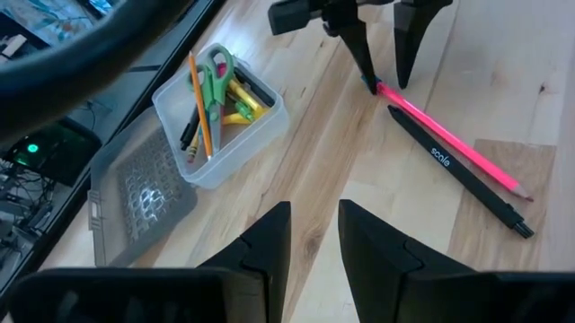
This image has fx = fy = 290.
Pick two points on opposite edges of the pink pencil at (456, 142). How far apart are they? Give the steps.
Physical size ≈ 15.6 cm
Endpoints: (378, 84), (532, 200)
Size in pixels = √((532 − 378)² + (200 − 84)²) = 193 px
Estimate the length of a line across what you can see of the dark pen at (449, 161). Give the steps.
Physical size ≈ 14.3 cm
Endpoints: (388, 105), (530, 235)
Size in pixels = √((530 − 388)² + (235 − 105)²) = 193 px
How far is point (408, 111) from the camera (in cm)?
25.8
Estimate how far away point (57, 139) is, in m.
2.408
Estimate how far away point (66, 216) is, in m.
0.440
